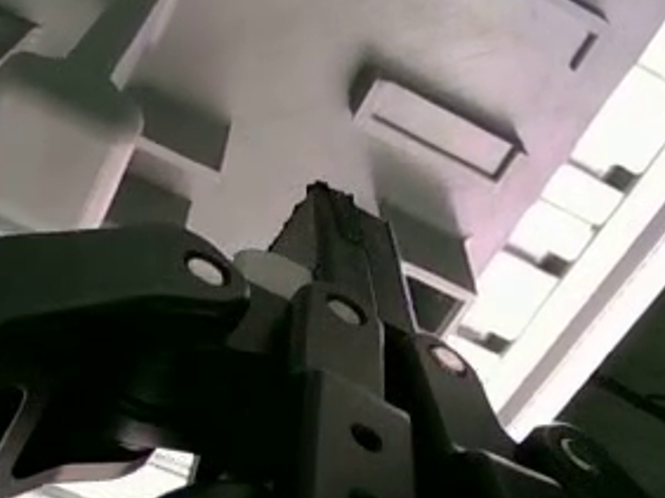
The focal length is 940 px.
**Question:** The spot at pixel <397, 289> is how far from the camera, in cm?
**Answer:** Close to 14.7 centimetres.

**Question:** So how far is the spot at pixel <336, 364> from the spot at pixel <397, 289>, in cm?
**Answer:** It comes to 3.8 centimetres.

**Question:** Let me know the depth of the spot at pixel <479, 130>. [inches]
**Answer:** Estimated at 12.3 inches.

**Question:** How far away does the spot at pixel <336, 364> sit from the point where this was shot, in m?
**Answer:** The depth is 0.110 metres.

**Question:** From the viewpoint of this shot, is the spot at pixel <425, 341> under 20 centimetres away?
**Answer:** Yep.

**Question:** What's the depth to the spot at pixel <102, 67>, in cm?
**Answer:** That's 19.0 centimetres.

